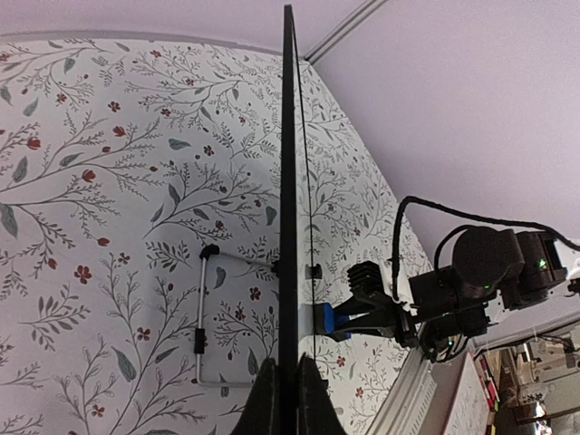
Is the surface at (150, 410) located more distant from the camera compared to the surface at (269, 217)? No.
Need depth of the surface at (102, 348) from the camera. 22.2 centimeters.
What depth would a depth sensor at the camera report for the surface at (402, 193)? 80.9 centimeters.
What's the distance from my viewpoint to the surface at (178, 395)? 24.7 centimeters.
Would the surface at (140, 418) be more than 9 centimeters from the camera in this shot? Yes.
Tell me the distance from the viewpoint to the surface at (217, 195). 38.8 centimeters.
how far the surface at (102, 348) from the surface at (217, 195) 23.1 centimeters.
